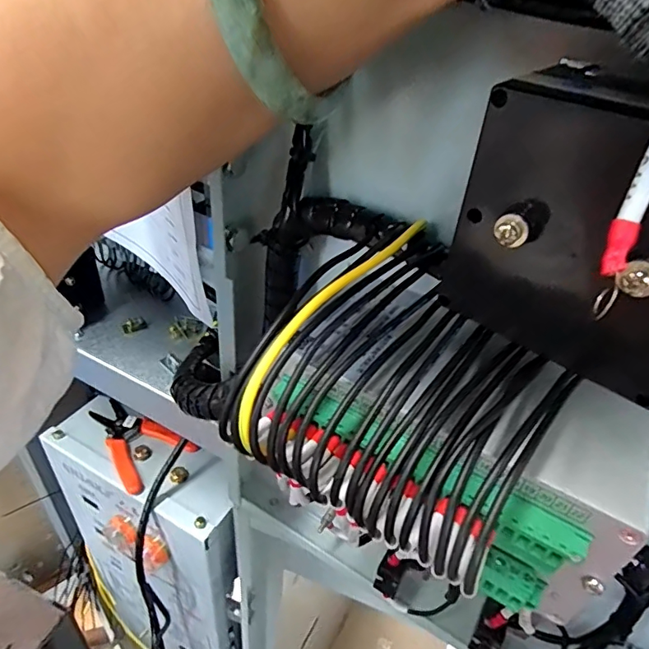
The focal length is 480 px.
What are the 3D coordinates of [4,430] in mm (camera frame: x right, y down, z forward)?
(-120, 40, 177)

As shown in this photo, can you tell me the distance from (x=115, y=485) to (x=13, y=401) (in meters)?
0.433

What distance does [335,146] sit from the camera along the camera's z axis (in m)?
0.222

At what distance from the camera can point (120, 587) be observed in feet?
2.566

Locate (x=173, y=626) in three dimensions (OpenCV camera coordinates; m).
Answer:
(-0.238, 0.479, 0.750)

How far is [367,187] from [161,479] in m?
0.450

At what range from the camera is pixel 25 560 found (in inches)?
64.04

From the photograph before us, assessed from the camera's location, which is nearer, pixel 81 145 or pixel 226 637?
pixel 81 145

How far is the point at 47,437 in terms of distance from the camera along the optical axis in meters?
0.593

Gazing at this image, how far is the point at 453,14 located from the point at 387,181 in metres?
0.068

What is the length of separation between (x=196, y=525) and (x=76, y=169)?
1.509 feet

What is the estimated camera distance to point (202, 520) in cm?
53.1

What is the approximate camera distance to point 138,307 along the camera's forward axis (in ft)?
1.811

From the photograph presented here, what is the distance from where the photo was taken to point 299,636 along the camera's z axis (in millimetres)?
1029

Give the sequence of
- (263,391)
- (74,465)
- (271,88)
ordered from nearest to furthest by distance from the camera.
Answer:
1. (271,88)
2. (263,391)
3. (74,465)

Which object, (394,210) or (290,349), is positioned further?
(394,210)

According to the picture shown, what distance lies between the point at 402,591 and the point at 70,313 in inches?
11.84

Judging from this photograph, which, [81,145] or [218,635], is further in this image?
[218,635]

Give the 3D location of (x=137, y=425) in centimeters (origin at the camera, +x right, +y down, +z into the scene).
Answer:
(-24.5, 13.3, 62.3)

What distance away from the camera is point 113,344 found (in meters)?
0.506

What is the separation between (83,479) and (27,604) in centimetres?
33.7

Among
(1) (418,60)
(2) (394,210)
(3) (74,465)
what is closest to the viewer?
(1) (418,60)

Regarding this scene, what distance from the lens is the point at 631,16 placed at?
0.308ft
